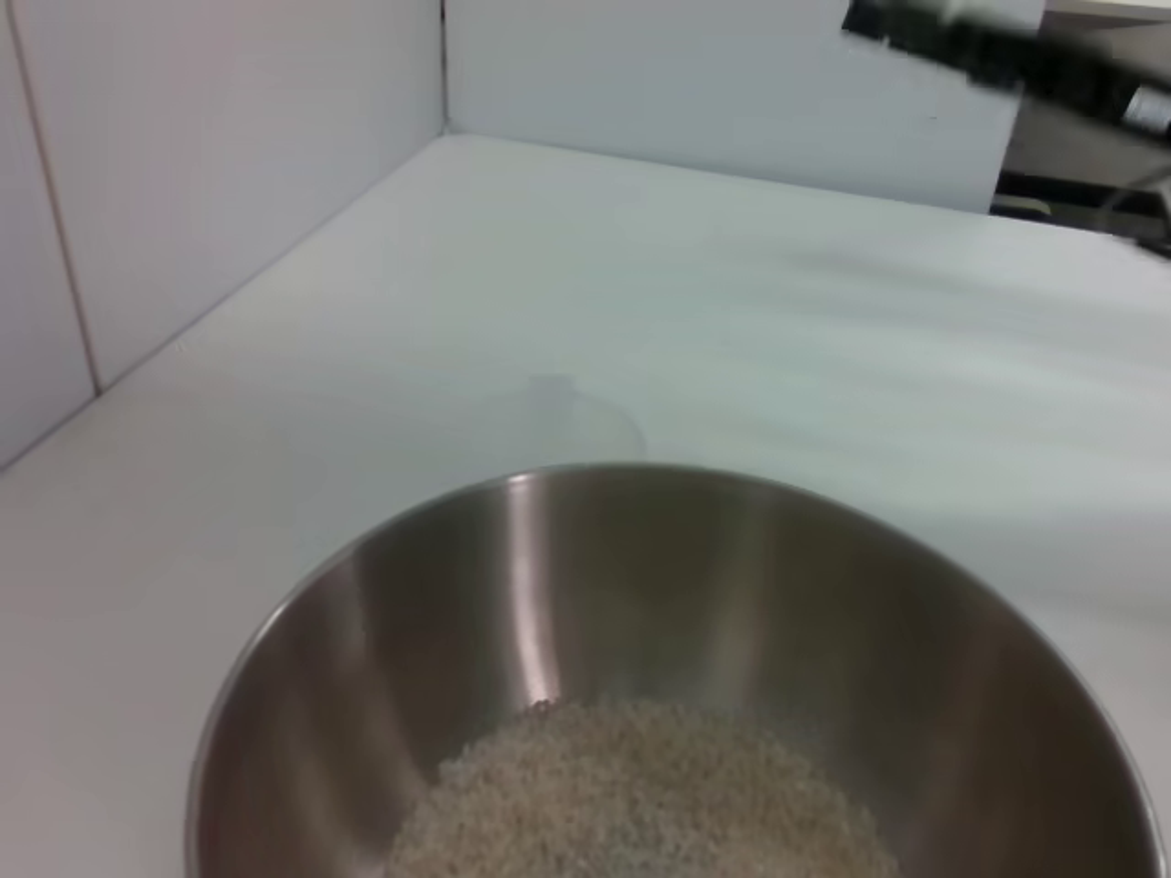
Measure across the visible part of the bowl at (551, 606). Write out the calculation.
Actual size ≈ 22.2 cm
Edge pixels: (233, 670), (1071, 670)
Size in the image = 1071 - 233 = 838 px
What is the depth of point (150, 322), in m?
0.559
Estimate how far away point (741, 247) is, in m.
0.691
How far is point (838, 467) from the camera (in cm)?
50.8
